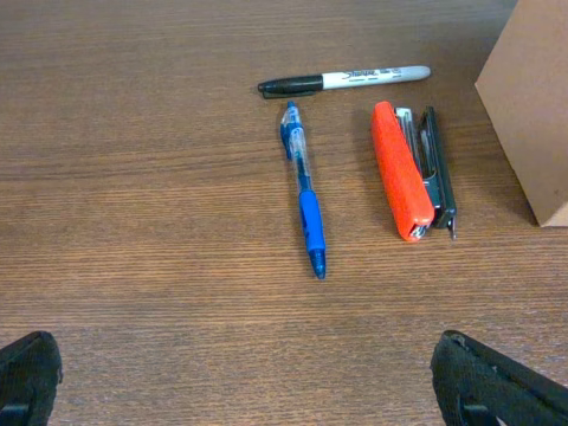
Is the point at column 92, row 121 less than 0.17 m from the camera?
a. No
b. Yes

a. No

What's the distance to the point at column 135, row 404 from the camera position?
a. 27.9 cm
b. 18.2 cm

b. 18.2 cm

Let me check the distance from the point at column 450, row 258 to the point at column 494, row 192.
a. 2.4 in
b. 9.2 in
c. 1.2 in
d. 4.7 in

a. 2.4 in

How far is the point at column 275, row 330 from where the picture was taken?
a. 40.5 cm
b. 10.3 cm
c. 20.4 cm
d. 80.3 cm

c. 20.4 cm

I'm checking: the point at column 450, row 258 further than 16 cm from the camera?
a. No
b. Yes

b. Yes

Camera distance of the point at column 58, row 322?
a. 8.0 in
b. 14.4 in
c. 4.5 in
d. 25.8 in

a. 8.0 in

